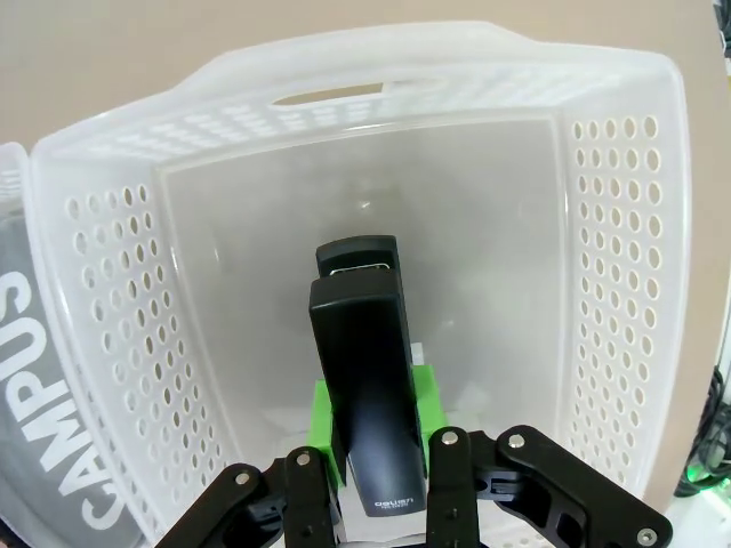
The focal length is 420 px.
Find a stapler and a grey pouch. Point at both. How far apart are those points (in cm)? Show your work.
Stapler: pixel (363, 378), depth ≈ 12.2 cm
Grey pouch: pixel (34, 434), depth ≈ 14.8 cm
Gap across the image ≈ 17.2 cm
Depth gap = 14.8 - 12.2 = 2.6 cm
Straight-line distance = √(gap across the image² + depth gap²) = √(17.2² + 2.6²) = 17.4 cm
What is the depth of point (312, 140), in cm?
16.7
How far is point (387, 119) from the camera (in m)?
0.16
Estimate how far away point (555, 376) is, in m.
0.21
